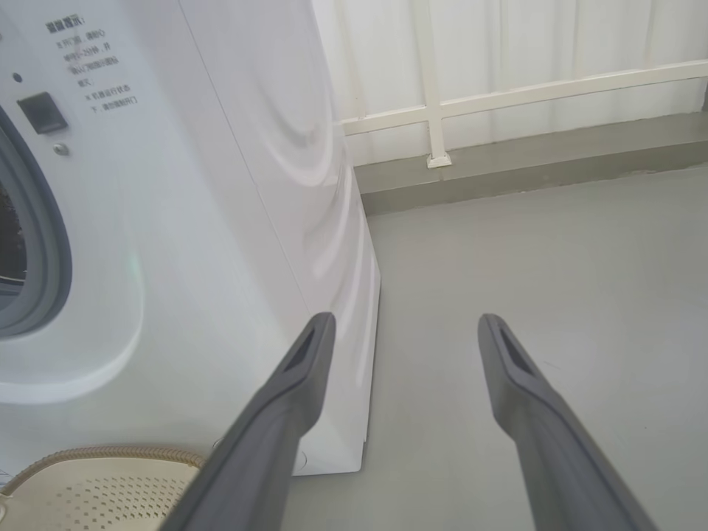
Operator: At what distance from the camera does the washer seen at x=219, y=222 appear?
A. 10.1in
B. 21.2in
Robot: A. 10.1in
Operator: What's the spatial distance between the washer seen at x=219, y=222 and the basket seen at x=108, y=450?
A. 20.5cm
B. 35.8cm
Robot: B. 35.8cm
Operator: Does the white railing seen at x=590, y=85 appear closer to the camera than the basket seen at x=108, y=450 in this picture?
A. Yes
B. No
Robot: B. No
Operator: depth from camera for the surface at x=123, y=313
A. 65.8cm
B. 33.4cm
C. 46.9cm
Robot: B. 33.4cm
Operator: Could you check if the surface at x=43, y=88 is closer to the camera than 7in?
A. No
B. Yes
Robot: A. No
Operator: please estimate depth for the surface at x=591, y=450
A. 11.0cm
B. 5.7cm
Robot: B. 5.7cm
